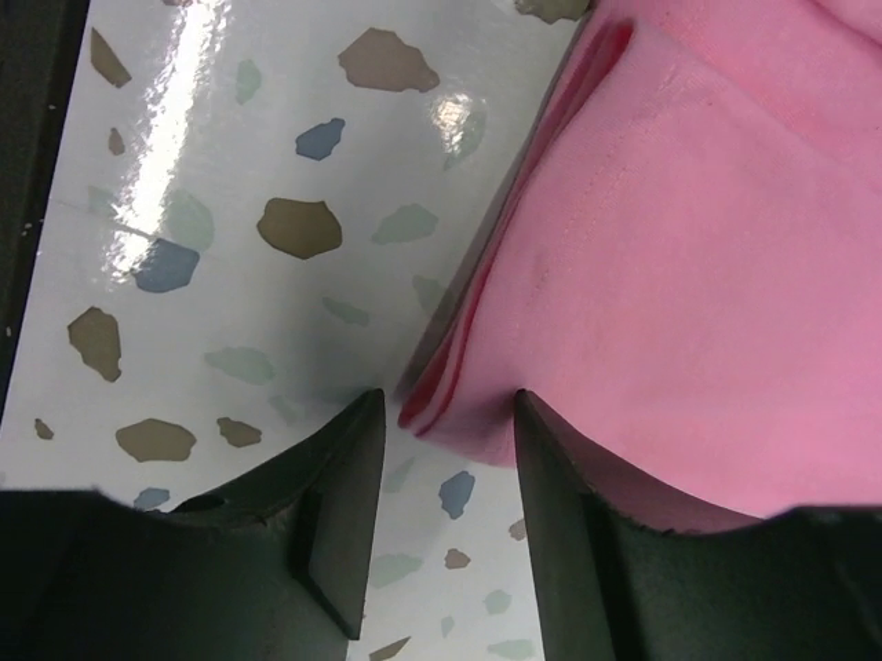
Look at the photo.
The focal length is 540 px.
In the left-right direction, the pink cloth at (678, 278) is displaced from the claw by six centimetres right.
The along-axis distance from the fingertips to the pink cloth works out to three centimetres.
